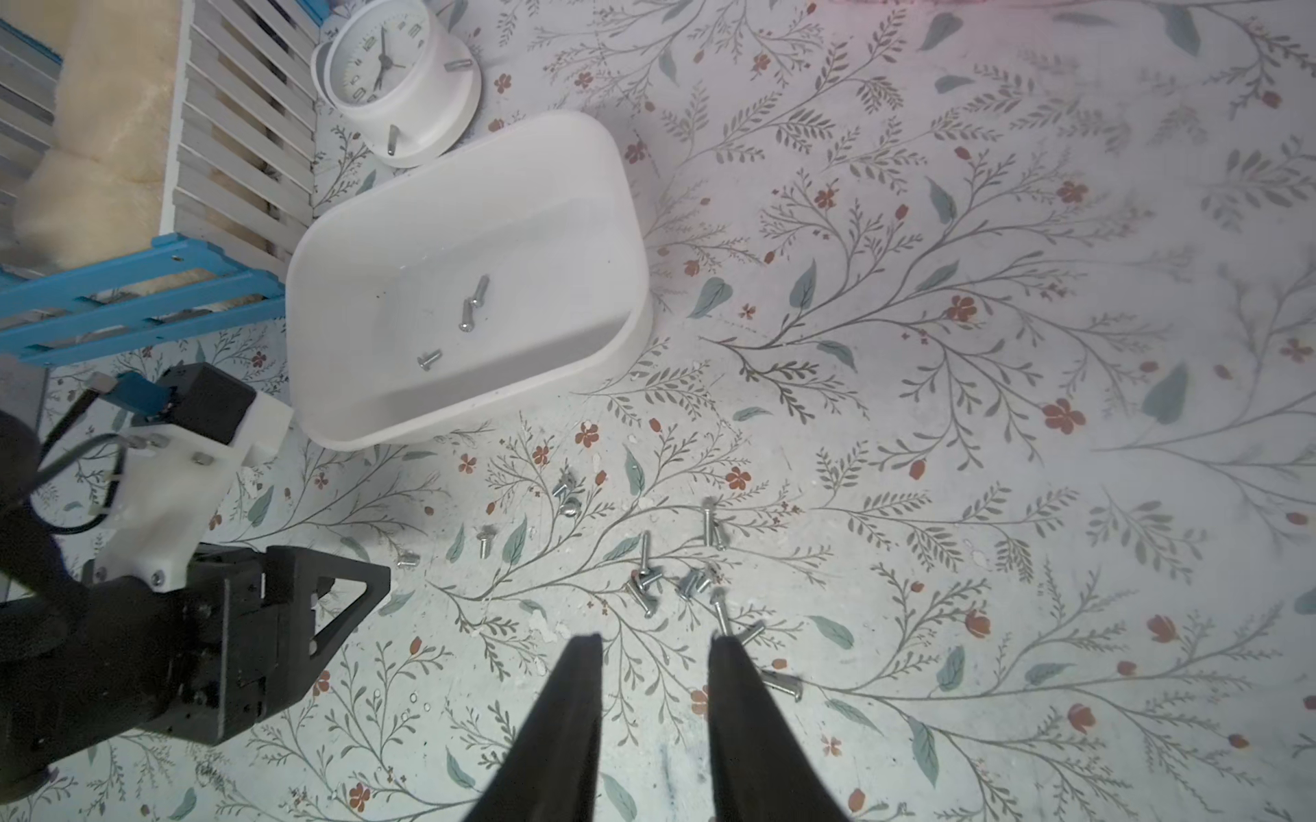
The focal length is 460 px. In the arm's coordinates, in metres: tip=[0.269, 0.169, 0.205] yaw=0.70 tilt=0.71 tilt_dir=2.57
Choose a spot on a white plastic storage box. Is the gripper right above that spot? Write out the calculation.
White plastic storage box: at (357, 235)
Where the gripper would land: (735, 561)
Offset right in the picture ~ -0.258 m
Offset up in the picture ~ 0.208 m
Picture right, in the arm's axes = (cos(yaw), sin(yaw)) = (cos(0.70), sin(0.70)) = (0.765, 0.644)
Picture up, in the arm's axes = (-sin(yaw), cos(yaw)) = (-0.644, 0.765)
Move = offset right * picture right + offset up * picture up = -0.258 * (0.765, 0.644) + 0.208 * (-0.644, 0.765) = (-0.331, -0.007) m
Target = tip + move = (0.269, 0.169) + (-0.331, -0.007) = (-0.062, 0.162) m
Length of the move = sqrt((-0.331)**2 + (-0.007)**2) = 0.331 m
Lined up (within 0.02 m)? 0.331 >= 0.02, so no
